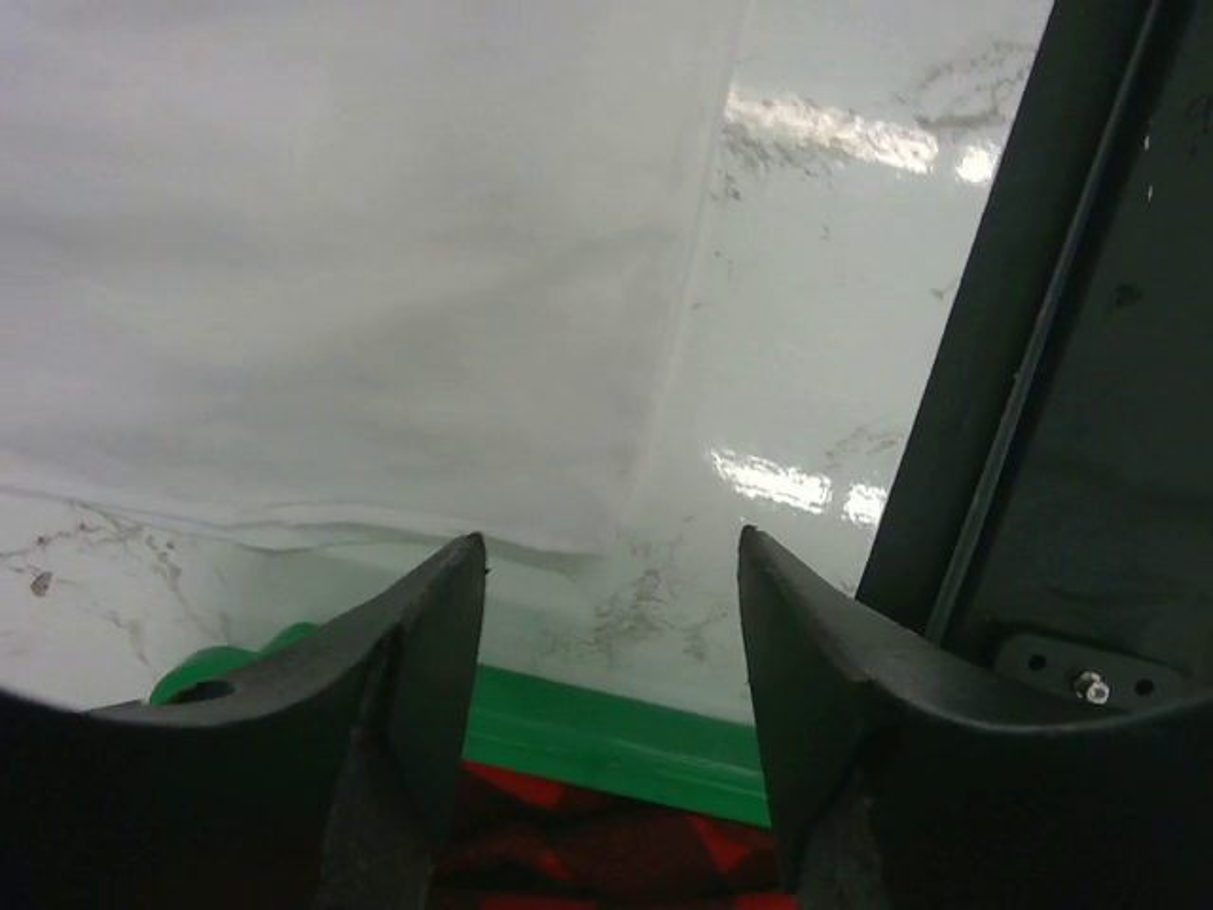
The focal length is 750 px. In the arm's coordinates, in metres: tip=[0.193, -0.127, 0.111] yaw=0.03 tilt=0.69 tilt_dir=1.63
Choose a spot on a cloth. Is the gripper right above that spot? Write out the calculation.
Cloth: pixel (347, 260)
Going straight down, the gripper lands at: (622, 455)
Error right in the picture ≈ -0.086 m
Error up in the picture ≈ 0.064 m
Picture right, in the arm's axes = (cos(yaw), sin(yaw)) = (cos(0.03), sin(0.03)) = (1.000, 0.030)
Picture up, in the arm's axes = (-sin(yaw), cos(yaw)) = (-0.030, 1.000)
Move = error right * picture right + error up * picture up = -0.086 * (1.000, 0.030) + 0.064 * (-0.030, 1.000) = (-0.088, 0.061) m
New position = tip + move = (0.193, -0.127) + (-0.088, 0.061) = (0.105, -0.066) m
Length of the move = sqrt((-0.088)^2 + 0.061^2) = 0.107 m
Lined up (within 0.02 m)? 0.107 >= 0.02, so no
